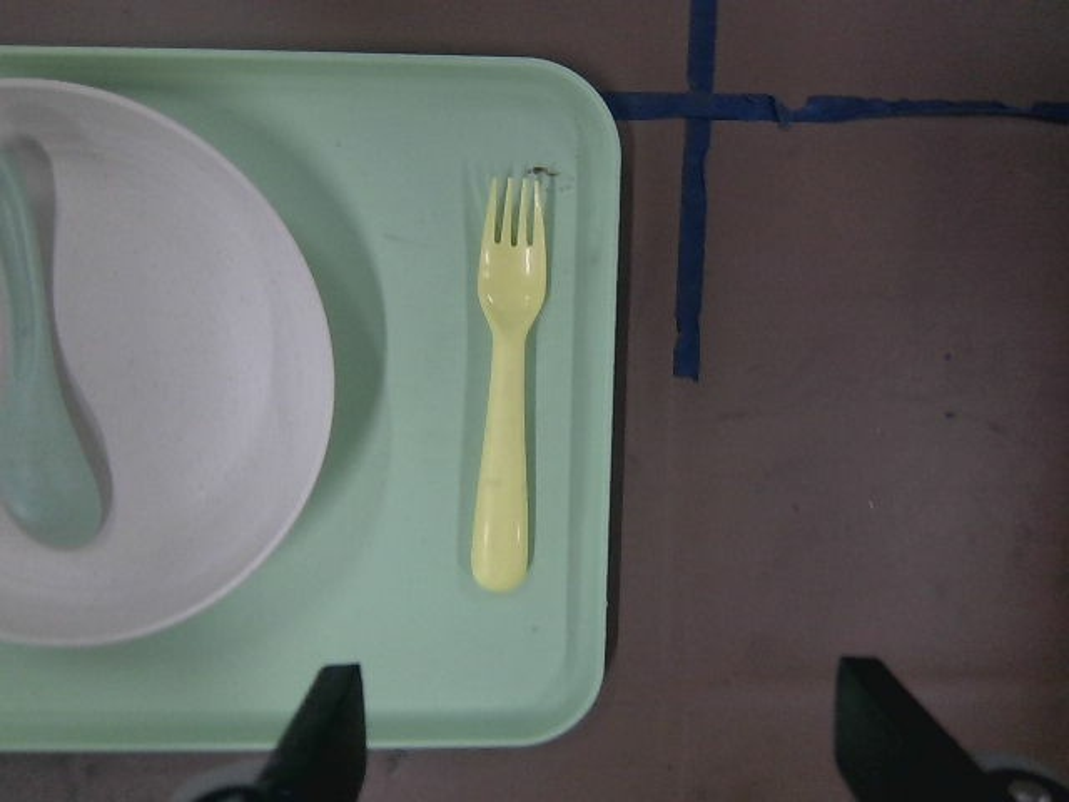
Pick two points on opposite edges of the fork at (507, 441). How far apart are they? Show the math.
Actual size ≈ 15.8 cm
Edge pixels: (504, 590), (514, 180)
Size in pixels = √((514 − 504)² + (590 − 180)²) = 410 px
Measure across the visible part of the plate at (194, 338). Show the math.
Actual size ≈ 18.2 cm
Edge pixels: (167, 117), (167, 625)
Size in pixels = 625 − 117 = 508 px
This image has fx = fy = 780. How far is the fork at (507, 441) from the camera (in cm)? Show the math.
Distance = focal length × actual size / size in pixels = 780 × 15.8 / 410 = 30.1 cm
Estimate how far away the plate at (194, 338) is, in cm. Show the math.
Distance = focal length × actual size / size in pixels = 780 × 18.2 / 508 = 27.9 cm
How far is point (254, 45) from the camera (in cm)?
27.8
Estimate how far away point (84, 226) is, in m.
0.277
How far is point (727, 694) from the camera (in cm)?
32.1
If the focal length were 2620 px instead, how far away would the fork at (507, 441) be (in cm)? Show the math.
Distance = focal length × actual size / size in pixels = 2620 × 15.8 / 410 = 101.0 cm
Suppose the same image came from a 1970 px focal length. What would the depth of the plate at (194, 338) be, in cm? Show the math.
Distance = focal length × actual size / size in pixels = 1970 × 18.2 / 508 = 70.6 cm
